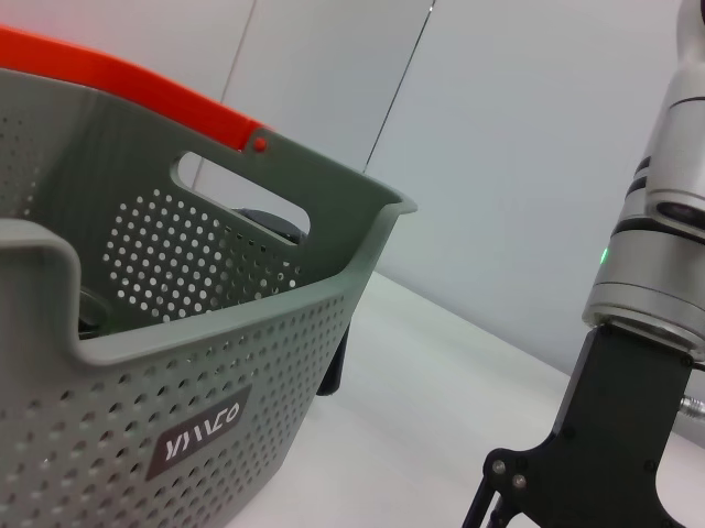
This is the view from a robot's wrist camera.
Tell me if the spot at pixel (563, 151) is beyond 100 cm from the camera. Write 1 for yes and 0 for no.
0

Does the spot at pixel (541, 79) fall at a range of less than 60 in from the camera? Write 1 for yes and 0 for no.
1

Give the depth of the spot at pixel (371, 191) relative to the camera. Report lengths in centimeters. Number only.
41.0

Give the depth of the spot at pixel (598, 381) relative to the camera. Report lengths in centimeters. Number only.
30.2

